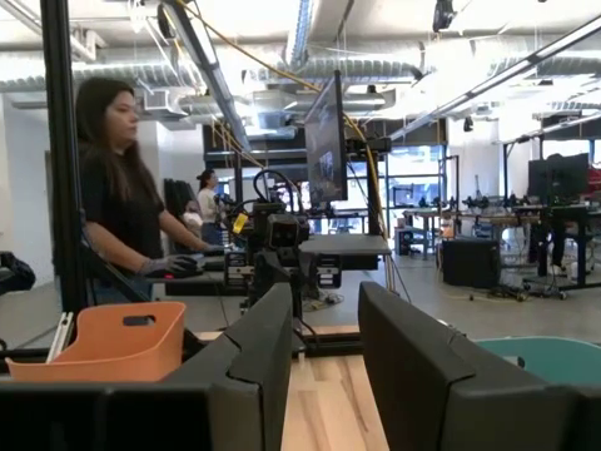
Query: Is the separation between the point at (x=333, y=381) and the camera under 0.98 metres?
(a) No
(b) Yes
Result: b
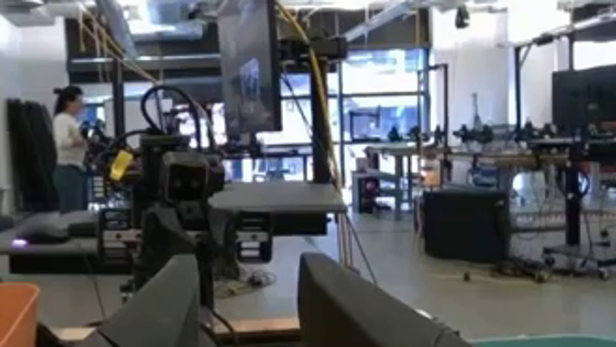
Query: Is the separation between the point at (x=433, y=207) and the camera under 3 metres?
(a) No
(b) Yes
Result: a
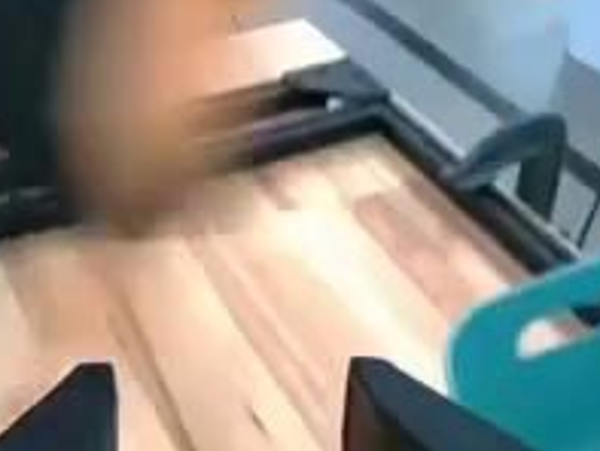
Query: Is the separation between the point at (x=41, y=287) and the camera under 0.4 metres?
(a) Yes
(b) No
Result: b
